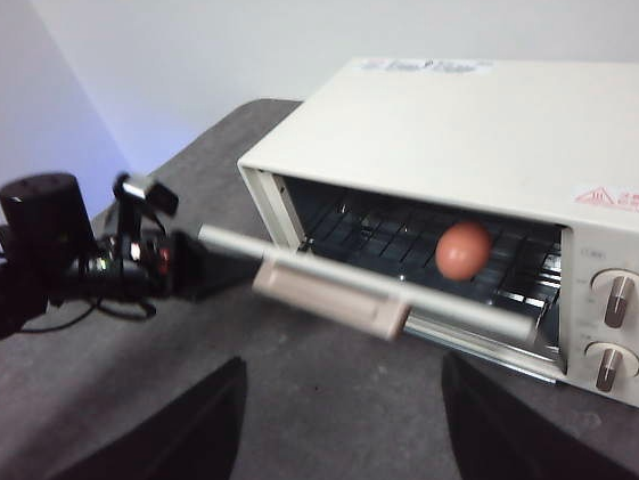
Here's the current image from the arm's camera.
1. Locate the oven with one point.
[482, 114]
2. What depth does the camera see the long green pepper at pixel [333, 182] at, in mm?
I'd need a view that shows the long green pepper, and this one doesn't.
